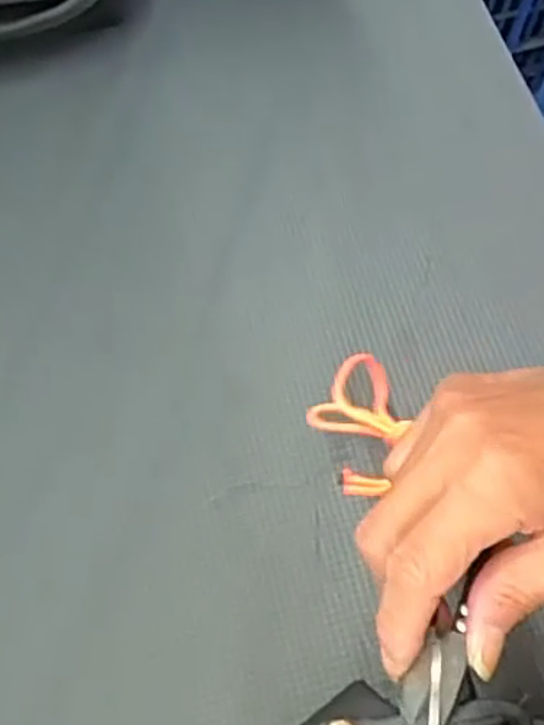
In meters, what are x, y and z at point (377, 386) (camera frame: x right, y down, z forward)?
(0.049, 0.011, 0.380)

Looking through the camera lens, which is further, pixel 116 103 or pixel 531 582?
pixel 116 103

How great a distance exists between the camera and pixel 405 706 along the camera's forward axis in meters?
0.253

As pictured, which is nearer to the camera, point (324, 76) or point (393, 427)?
point (393, 427)

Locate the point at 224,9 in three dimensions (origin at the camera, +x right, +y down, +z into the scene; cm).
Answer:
(-3.0, -21.8, 49.3)

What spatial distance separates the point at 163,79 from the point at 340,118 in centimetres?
10.9

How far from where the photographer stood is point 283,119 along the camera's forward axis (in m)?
0.464

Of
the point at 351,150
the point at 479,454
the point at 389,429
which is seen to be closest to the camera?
the point at 479,454

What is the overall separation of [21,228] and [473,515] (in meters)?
0.327

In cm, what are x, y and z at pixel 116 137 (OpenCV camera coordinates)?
(-9.1, -13.2, 46.9)

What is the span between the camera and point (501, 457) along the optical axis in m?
0.234

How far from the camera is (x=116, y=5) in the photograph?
1.581 feet

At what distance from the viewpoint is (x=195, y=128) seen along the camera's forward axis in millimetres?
468

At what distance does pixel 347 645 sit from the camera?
339mm

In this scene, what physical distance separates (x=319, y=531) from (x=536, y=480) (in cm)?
14.1

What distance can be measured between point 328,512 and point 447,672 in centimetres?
11.1

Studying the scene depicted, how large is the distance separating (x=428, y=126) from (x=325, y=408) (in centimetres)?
19.4

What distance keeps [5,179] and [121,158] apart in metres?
0.068

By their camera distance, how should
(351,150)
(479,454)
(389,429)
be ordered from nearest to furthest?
(479,454) → (389,429) → (351,150)

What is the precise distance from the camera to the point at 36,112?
1.540 feet

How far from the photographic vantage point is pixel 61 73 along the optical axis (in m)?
0.482

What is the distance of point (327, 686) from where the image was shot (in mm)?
337
